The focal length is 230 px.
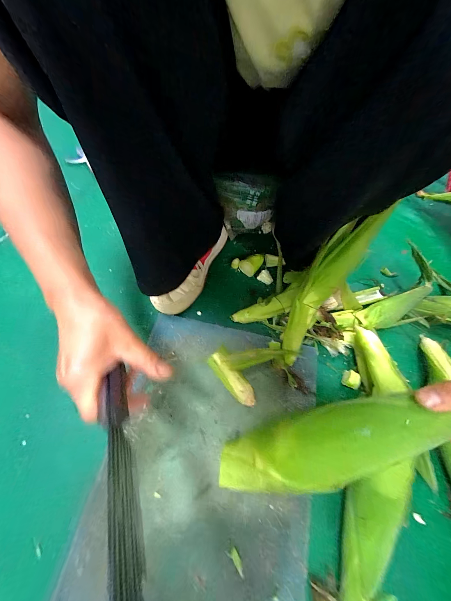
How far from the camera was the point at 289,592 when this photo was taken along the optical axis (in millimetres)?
294

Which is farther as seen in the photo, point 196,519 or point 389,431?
point 196,519

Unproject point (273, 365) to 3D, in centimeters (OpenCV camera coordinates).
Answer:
(8.4, 11.5, 40.5)

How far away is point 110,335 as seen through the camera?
0.210 metres

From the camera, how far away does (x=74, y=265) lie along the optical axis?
0.733ft

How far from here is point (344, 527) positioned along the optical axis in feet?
1.056

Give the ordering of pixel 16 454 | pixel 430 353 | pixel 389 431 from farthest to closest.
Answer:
pixel 430 353 → pixel 16 454 → pixel 389 431

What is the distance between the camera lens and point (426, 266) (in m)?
0.477

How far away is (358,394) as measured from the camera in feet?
1.387

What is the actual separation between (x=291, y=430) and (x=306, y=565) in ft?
0.755

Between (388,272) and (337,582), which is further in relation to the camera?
(388,272)

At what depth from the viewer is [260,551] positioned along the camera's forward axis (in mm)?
310

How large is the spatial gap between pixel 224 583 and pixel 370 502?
215 millimetres

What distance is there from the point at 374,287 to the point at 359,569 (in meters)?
0.453

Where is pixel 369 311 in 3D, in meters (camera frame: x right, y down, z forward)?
(0.280, 0.022, 0.443)

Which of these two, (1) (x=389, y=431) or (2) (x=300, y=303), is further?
(2) (x=300, y=303)

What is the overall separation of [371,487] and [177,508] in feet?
0.870

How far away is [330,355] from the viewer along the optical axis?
1.462 ft

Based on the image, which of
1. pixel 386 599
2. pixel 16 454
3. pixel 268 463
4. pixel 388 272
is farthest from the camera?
pixel 388 272

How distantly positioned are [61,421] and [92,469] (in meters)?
0.095

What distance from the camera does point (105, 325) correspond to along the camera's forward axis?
21.0 centimetres

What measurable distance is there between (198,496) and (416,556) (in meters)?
0.347

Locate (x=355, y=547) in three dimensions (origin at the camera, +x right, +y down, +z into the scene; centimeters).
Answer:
(16.8, 31.9, 29.6)
